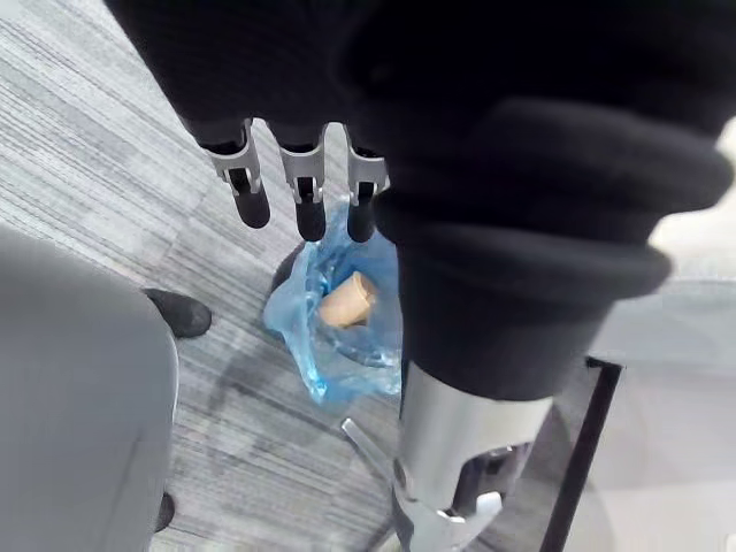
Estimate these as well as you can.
Is the spot at (260, 514) located more distant from the camera compared to the spot at (437, 370)?
(a) Yes
(b) No
a
Can you measure the spot at (437, 370) to the spot at (146, 200)?
(a) 28.3 centimetres
(b) 58.6 centimetres
(c) 121.3 centimetres
(d) 13.7 centimetres
b
What's the length of the vector from the spot at (297, 439) to the spot at (55, 68)?
(a) 66.3 centimetres
(b) 108.0 centimetres
a
What distance separates the spot at (297, 439) from the camera?
(a) 29.9 centimetres
(b) 62.0 centimetres
b
depth from camera for the spot at (146, 200)
(a) 51.8 centimetres
(b) 226.5 centimetres
(c) 473.8 centimetres
(d) 108.3 centimetres
a
Let me know the depth of the spot at (55, 68).
(a) 22.7 centimetres
(b) 201.8 centimetres
(c) 47.0 centimetres
(d) 97.4 centimetres
c
